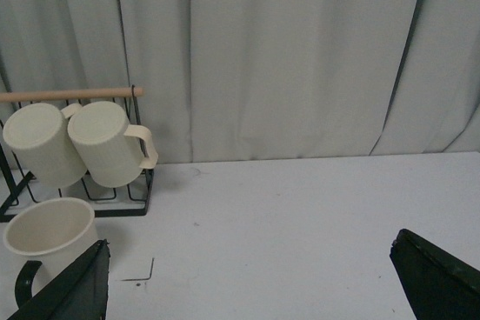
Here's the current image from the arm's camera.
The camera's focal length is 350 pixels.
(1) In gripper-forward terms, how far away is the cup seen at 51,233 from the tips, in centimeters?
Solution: 25.0 cm
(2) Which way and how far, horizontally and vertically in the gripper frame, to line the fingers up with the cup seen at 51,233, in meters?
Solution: left by 0.203 m; down by 0.219 m
